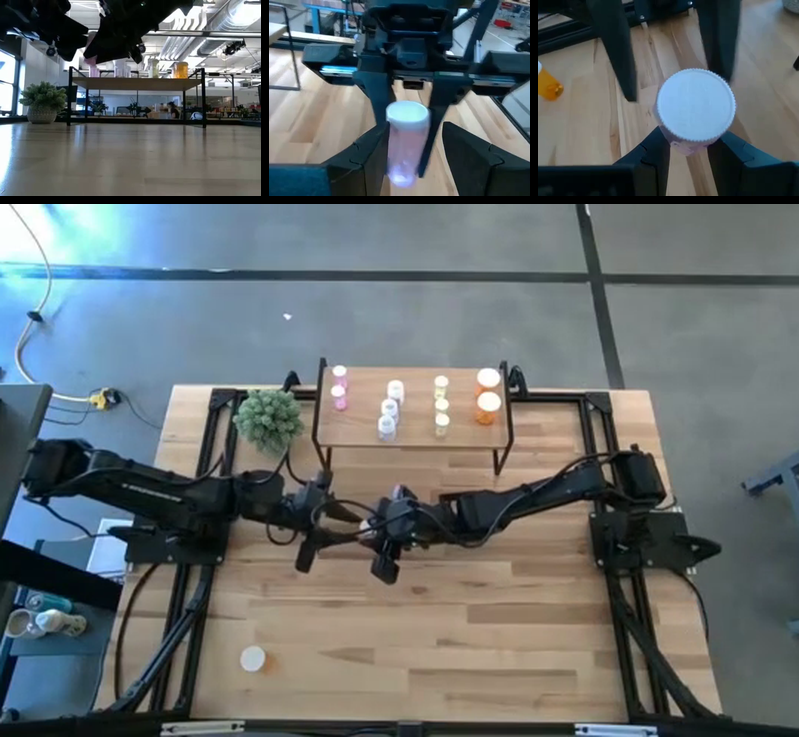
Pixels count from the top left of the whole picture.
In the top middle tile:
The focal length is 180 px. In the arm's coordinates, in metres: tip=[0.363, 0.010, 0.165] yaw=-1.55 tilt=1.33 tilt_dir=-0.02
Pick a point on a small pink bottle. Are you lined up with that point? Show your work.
Small pink bottle: pixel (404, 147)
Spot straight below the gripper: (417, 134)
Gap right in the picture ≈ -0.006 m
Gap up in the picture ≈ 0.001 m
Picture right, in the arm's axes = (cos(yaw), sin(yaw)) = (cos(-1.55), sin(-1.55)) = (0.021, -1.000)
Picture up, in the arm's axes = (-sin(yaw), cos(yaw)) = (1.000, 0.021)
Move = gap right × picture right + gap up × picture up = -0.006 × (0.021, -1.000) + 0.001 × (1.000, 0.021) = (0.001, 0.006) m
Goal = tip + move = (0.363, 0.010) + (0.001, 0.006) = (0.364, 0.016) m
Length of the move = √(0.001² + 0.006²) = 0.006 m
Lined up (within 0.02 m)? 0.006 < 0.02, so yes
